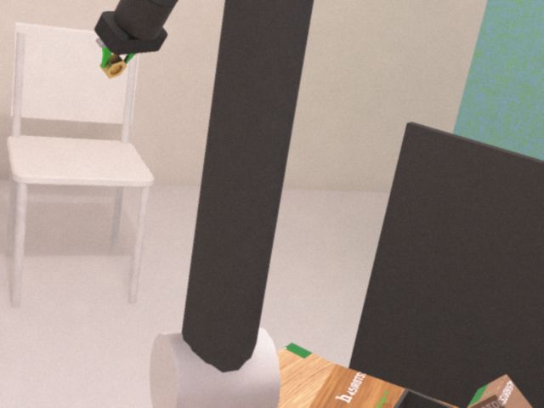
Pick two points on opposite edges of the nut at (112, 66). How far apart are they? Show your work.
Actual size ≈ 3.1 cm
Edges: (105, 72), (122, 59)
Size in pixels = √((122 - 105)² + (72 - 59)²) = 21 px
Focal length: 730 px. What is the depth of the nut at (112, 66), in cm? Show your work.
Distance = focal length · actual size / size in pixels = 730 · 3.1 / 21 = 107.8 cm
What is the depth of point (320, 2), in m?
3.632
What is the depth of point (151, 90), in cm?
348.7
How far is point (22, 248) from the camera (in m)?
2.292
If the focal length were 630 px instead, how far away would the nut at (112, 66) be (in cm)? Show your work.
Distance = focal length · actual size / size in pixels = 630 · 3.1 / 21 = 93.0 cm
